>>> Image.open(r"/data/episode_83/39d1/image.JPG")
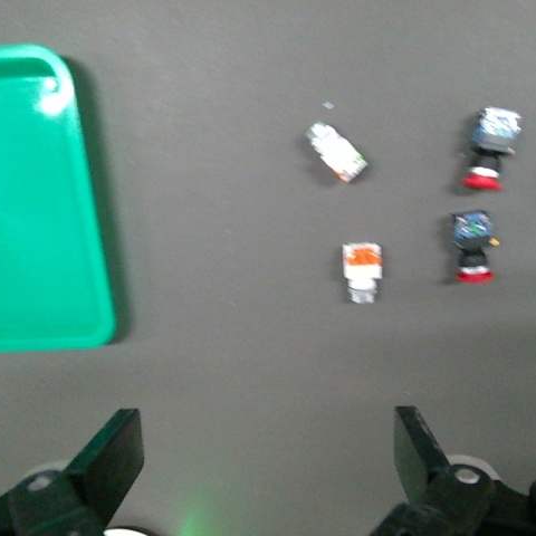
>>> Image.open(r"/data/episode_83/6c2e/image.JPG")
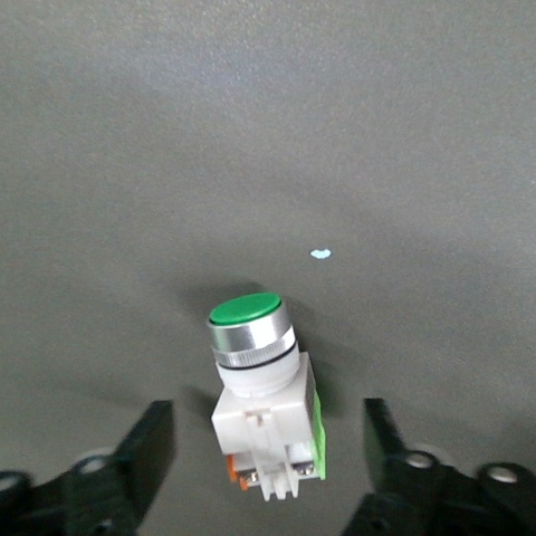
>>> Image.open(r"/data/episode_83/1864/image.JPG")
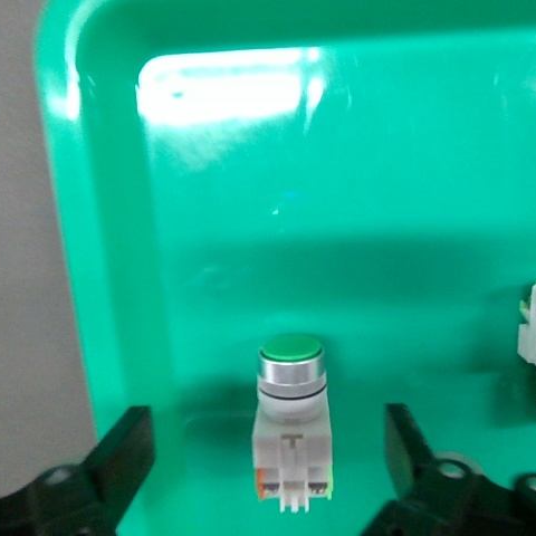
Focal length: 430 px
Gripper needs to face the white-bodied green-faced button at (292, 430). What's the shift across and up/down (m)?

Slide 0.008 m to the right and 0.003 m up.

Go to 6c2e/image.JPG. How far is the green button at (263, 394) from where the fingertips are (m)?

Something like 0.035 m.

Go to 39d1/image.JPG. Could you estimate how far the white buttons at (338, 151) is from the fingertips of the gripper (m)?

0.333 m in a straight line.

